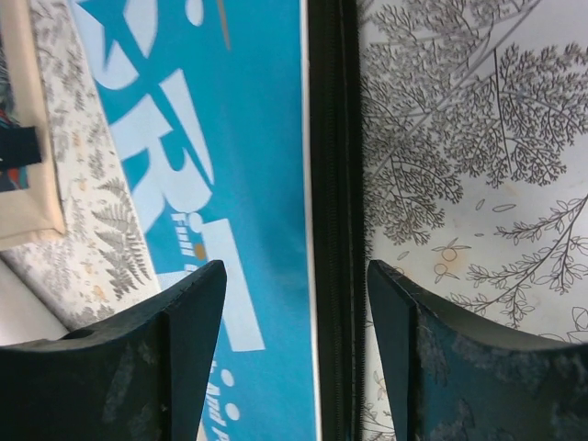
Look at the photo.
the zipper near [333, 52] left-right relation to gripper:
Right.
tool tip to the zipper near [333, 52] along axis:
3.5 inches.
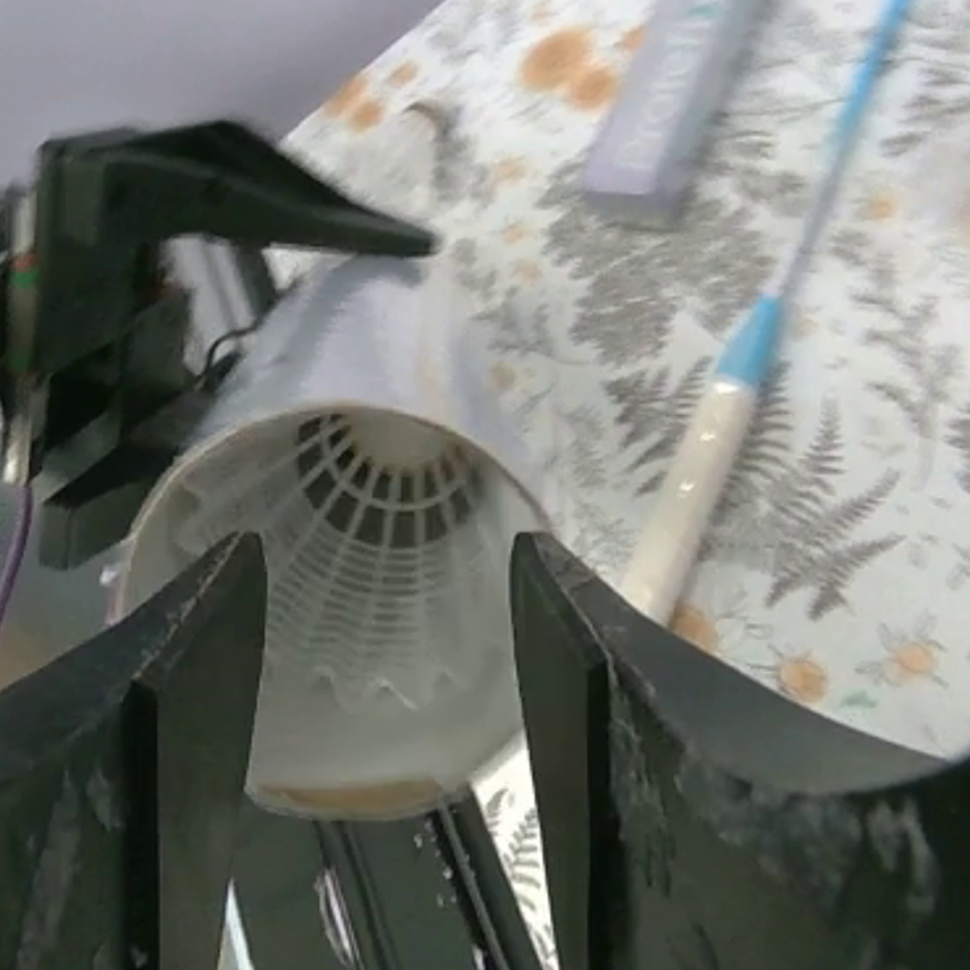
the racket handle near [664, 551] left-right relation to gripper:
Right.
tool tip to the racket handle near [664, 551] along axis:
6.5 inches.
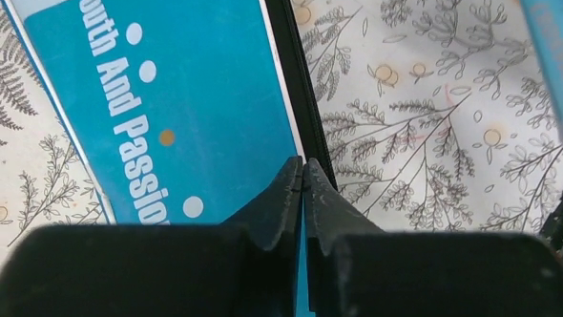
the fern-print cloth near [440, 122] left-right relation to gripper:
Right.
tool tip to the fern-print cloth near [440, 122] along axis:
2.0 inches.
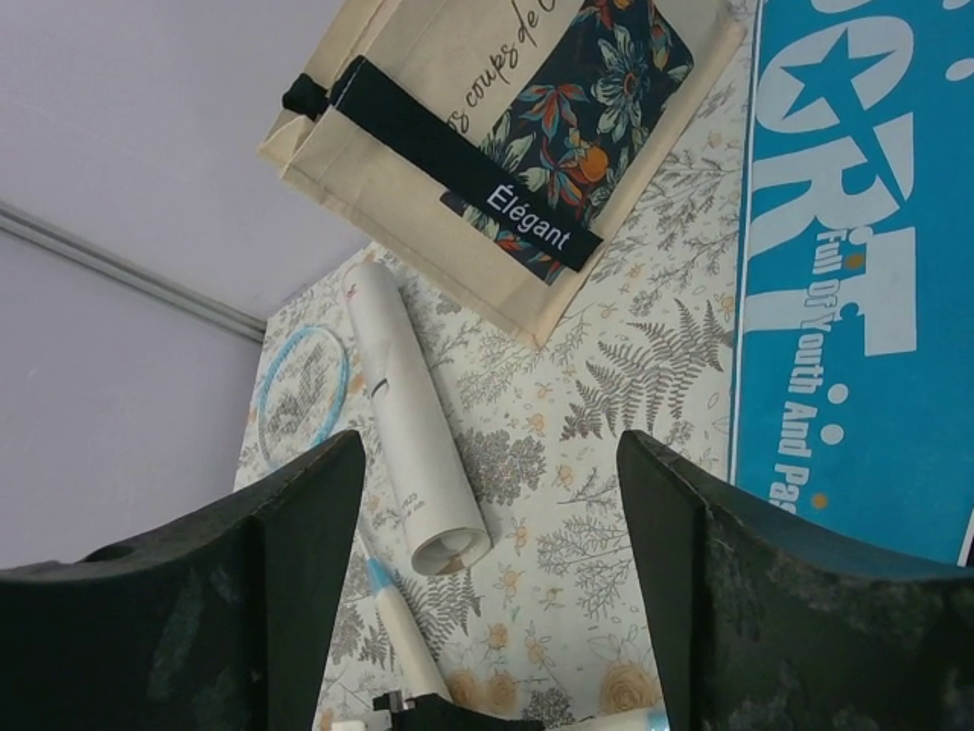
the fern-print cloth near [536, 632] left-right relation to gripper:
Right.
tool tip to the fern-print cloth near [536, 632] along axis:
2.1 inches.
